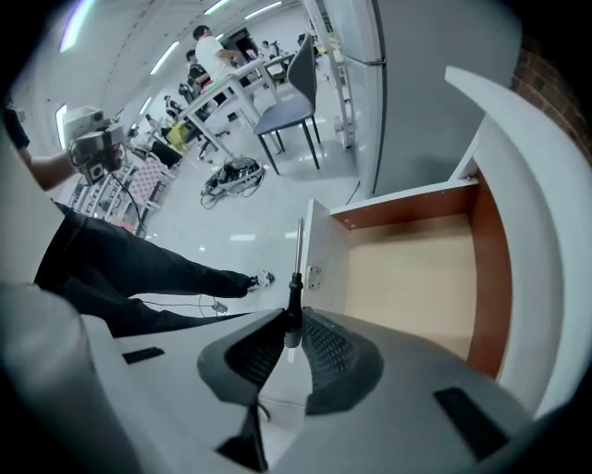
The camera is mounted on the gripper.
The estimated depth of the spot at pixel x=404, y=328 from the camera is 19 centimetres.
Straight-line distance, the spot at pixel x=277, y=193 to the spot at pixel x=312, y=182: 27 centimetres.
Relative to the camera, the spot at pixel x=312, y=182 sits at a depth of 96 centimetres.
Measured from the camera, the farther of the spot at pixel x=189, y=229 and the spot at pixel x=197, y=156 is the spot at pixel x=197, y=156.
